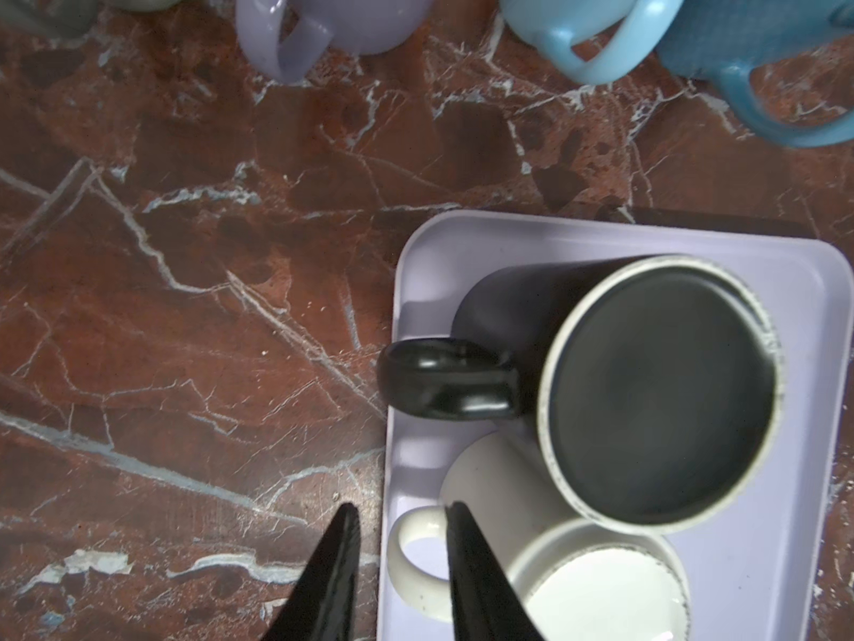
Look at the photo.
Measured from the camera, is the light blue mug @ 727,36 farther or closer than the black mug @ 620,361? Farther
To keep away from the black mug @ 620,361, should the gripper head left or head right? Left
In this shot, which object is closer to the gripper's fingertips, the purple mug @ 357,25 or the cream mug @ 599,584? The cream mug
